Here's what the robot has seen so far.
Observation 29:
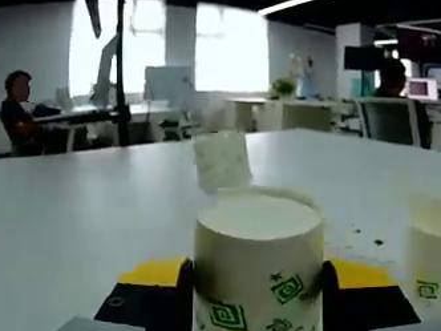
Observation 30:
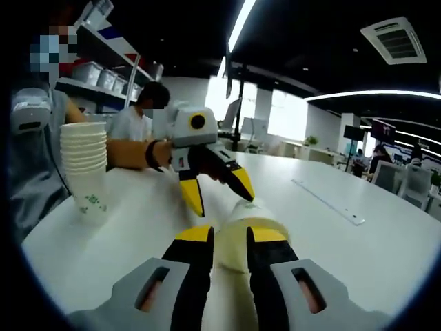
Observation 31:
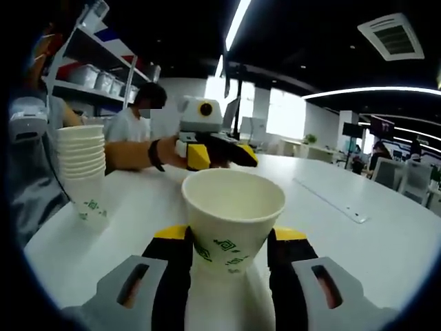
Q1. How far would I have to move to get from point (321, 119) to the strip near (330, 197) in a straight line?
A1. Around 6.50 m.

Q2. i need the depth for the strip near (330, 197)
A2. Around 0.33 m.

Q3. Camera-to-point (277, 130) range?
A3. Around 5.15 m.

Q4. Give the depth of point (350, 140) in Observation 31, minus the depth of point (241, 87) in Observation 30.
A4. 1.64 m.

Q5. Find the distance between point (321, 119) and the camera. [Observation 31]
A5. Around 5.21 m.

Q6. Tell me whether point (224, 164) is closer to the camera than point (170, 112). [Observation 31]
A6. Yes.

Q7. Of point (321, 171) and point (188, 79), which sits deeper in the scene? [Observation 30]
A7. Point (188, 79).

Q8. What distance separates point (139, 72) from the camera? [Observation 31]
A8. Around 1.92 m.

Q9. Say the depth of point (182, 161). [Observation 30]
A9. Around 0.21 m.

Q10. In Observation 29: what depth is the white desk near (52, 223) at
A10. Around 0.32 m.

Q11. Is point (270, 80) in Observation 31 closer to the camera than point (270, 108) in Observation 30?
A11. Yes.

